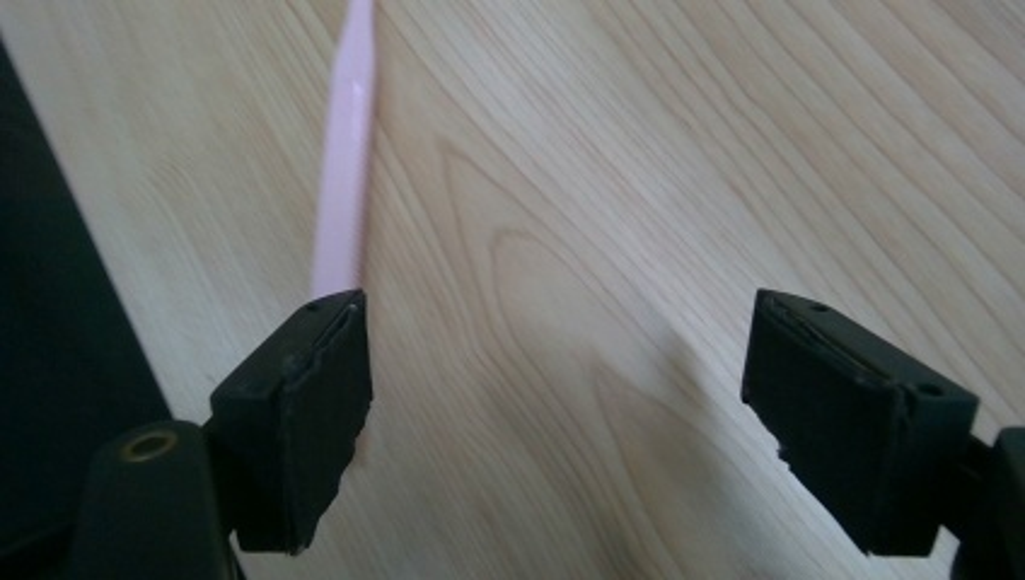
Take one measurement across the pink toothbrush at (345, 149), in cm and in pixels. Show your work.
True span ≈ 1.2 cm
Endpoints: (325, 148), (369, 151)
Span in the image = sqrt((369 - 325)^2 + (151 - 148)^2) = 44 px
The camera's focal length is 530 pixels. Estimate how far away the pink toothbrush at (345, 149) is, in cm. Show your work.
Depth = focal length * true span / span in the image = 530 * 1.2 / 44 = 14.5 cm
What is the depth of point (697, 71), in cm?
14.4
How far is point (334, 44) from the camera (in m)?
0.157
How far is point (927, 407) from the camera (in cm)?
6.1
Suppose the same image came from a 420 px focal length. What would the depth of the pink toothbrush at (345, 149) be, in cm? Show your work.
Depth = focal length * true span / span in the image = 420 * 1.2 / 44 = 11.5 cm
